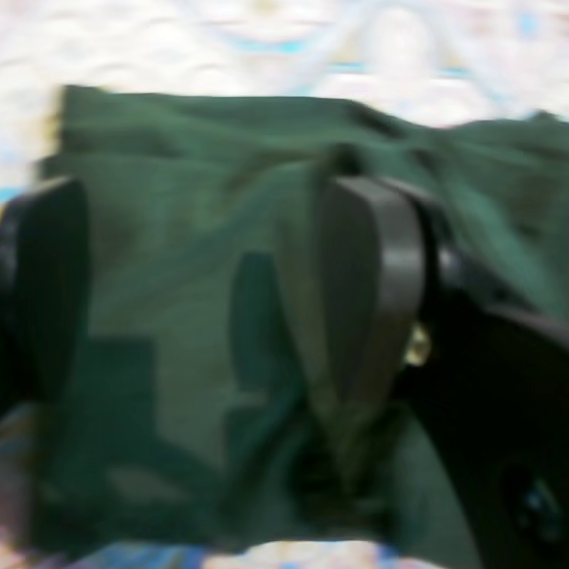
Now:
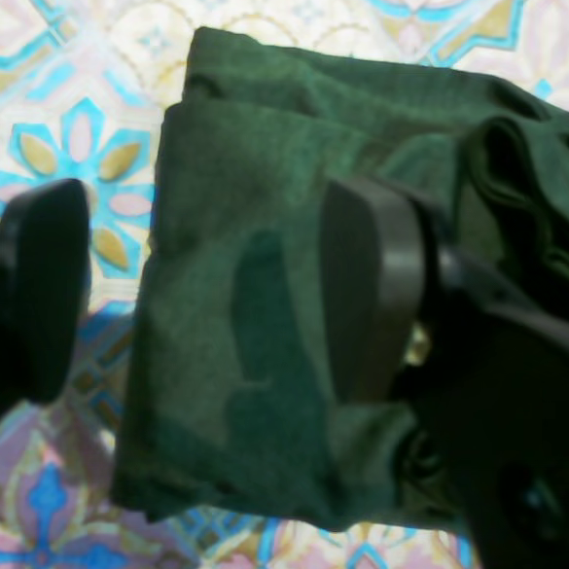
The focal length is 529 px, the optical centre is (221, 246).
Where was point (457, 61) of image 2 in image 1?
[314, 89]
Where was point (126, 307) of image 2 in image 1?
hidden
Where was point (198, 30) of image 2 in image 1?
[58, 87]
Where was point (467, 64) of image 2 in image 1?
[324, 91]
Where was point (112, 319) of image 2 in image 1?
hidden
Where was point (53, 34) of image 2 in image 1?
out of view
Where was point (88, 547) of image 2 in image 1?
out of view
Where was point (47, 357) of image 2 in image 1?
on the gripper
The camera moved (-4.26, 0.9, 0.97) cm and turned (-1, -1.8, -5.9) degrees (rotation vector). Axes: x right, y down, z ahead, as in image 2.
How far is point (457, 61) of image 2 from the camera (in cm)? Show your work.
In image 1: (314, 89)
Lens distortion: small
With the camera's turn undone = (314, 89) rotated by (1, 1.8, 5.9) degrees = (348, 89)
Disparity in x = 348 − 457 = -109 px
Pixels from centre = 348 − 221 = 127 px
Depth = (focal length × move right − pixels from centre × move ahead) / disparity = (529 × (-4.26) − 127 × 0.97) / (-109) = (-2253.54 − 123.19) / (-109) = -2376.73 / (-109) = 21.8 cm
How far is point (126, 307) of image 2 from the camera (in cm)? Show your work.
In image 1: hidden, so can't triangulate
Estimated depth ≈ 19.9 cm
